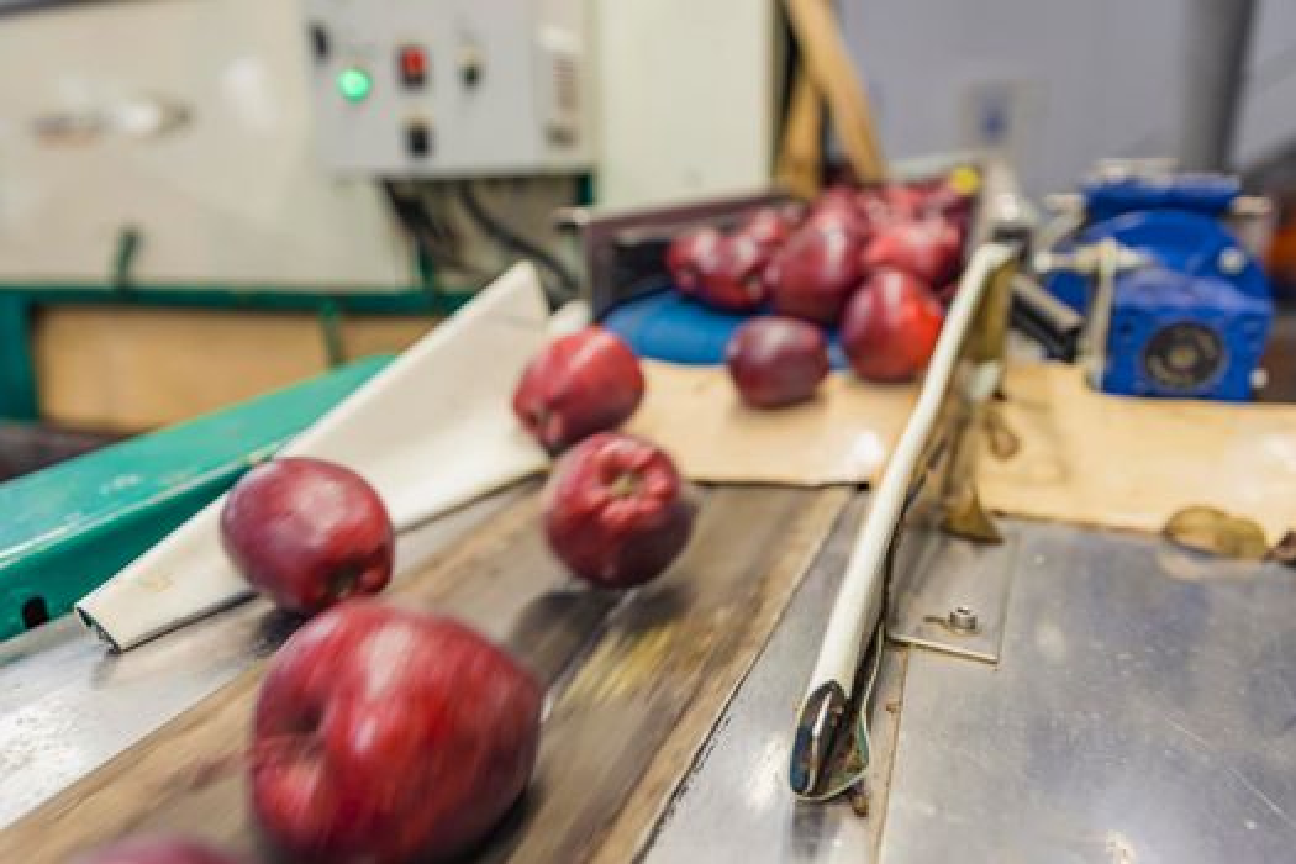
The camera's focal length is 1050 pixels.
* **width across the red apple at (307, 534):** 7.5 centimetres
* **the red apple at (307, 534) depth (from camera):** 51.3 centimetres
